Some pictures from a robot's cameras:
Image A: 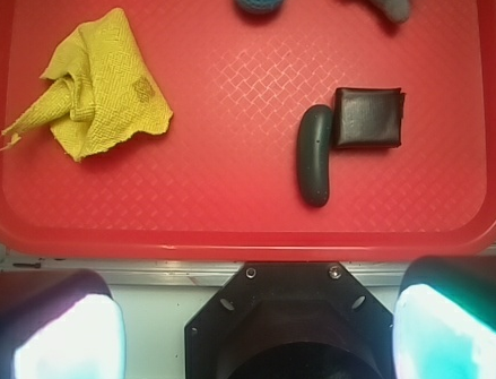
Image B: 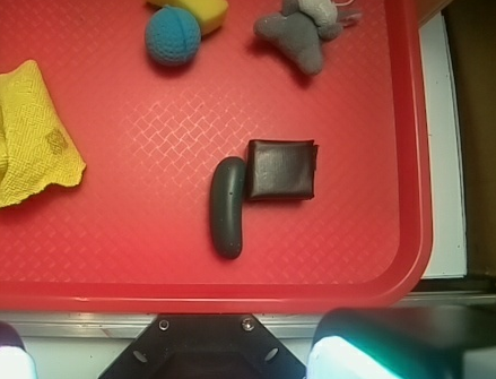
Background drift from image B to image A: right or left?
right
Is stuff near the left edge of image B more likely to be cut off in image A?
no
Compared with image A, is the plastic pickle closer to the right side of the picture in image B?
no
